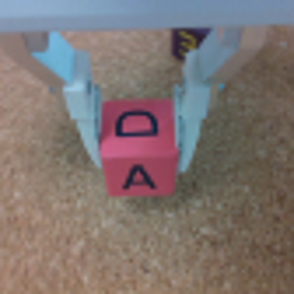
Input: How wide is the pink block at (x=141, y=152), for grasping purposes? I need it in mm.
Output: 34 millimeters
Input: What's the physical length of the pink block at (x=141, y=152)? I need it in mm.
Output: 49 millimeters
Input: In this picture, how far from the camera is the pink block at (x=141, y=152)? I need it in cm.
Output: 16.9 centimeters
